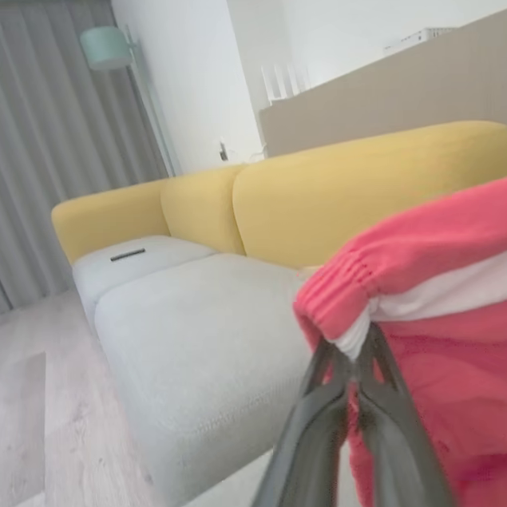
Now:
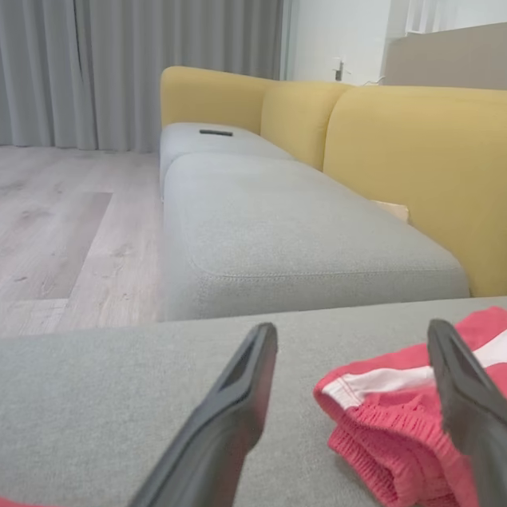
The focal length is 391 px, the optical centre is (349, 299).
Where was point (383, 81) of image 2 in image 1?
[268, 151]
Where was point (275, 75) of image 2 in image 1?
[162, 172]
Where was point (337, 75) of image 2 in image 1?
[222, 156]
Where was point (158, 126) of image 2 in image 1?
[65, 263]
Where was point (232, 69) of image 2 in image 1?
[118, 181]
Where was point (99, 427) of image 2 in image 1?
out of view
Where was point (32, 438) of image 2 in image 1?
out of view
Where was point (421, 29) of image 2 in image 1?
[283, 94]
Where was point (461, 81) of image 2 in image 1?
[337, 130]
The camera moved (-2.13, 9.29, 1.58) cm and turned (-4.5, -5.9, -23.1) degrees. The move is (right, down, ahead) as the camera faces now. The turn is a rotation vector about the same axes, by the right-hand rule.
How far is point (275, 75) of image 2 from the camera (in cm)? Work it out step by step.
In image 1: (162, 172)
Lens distortion: small
With the camera's turn undone = (162, 172) rotated by (4.5, 5.9, 23.1) degrees = (272, 87)
Disparity in y = 87 - 75 = 12 px
Pixels from centre = 87 - 299 = -212 px
Depth = (focal length * move down - pixels from centre * move ahead) / disparity = (391 * 9.29 - (-212) * 1.58) / 12 = (3632.39 - (-334.96)) / 12 = 3967.35 / 12 = 330.6 cm
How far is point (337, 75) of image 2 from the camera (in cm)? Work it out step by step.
In image 1: (222, 156)
Lens distortion: small
With the camera's turn undone = (222, 156) rotated by (4.5, 5.9, 23.1) degrees = (333, 93)
Disparity in y = 93 - 75 = 18 px
Pixels from centre = 93 - 299 = -206 px
Depth = (focal length * move down - pixels from centre * move ahead) / disparity = (391 * 9.29 - (-206) * 1.58) / 18 = (3632.39 - (-325.48)) / 18 = 3957.87 / 18 = 219.9 cm
